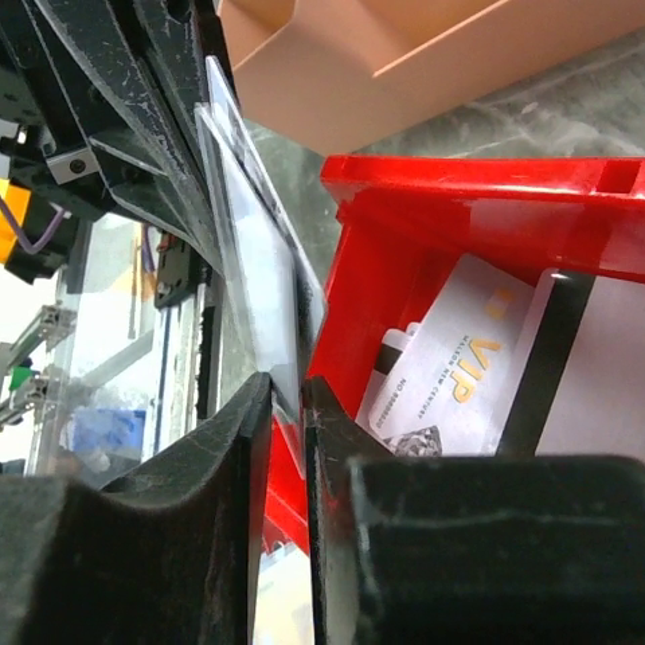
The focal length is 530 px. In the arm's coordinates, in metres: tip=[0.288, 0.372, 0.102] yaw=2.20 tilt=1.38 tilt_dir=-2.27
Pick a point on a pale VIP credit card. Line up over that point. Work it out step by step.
Pale VIP credit card: at (442, 386)
Where the gripper would land: (465, 414)
Offset right in the picture ≈ -0.009 m
Offset up in the picture ≈ 0.013 m
Picture right, in the arm's axes = (cos(yaw), sin(yaw)) = (cos(2.20), sin(2.20)) = (-0.589, 0.808)
Picture up, in the arm's axes = (-sin(yaw), cos(yaw)) = (-0.808, -0.589)
Move = offset right · picture right + offset up · picture up = -0.009 · (-0.589, 0.808) + 0.013 · (-0.808, -0.589) = (-0.005, -0.015) m
New position = tip + move = (0.288, 0.372) + (-0.005, -0.015) = (0.283, 0.357) m
Length of the move = √((-0.005)² + (-0.015)²) = 0.016 m
Lined up to begin with (within 0.02 m)? 0.016 < 0.02, so yes
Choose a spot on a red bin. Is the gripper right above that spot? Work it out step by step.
Red bin: at (642, 221)
Where the gripper would land: (465, 414)
Offset right in the picture ≈ 0.086 m
Offset up in the picture ≈ 0.018 m
Picture right, in the arm's axes = (cos(yaw), sin(yaw)) = (cos(2.20), sin(2.20)) = (-0.589, 0.808)
Picture up, in the arm's axes = (-sin(yaw), cos(yaw)) = (-0.808, -0.589)
Move = offset right · picture right + offset up · picture up = 0.086 · (-0.589, 0.808) + 0.018 · (-0.808, -0.589) = (-0.065, 0.059) m
New position = tip + move = (0.288, 0.372) + (-0.065, 0.059) = (0.223, 0.431) m
Length of the move = √((-0.065)² + 0.059²) = 0.088 m
Lined up (within 0.02 m)? 0.088 ≥ 0.02, so no
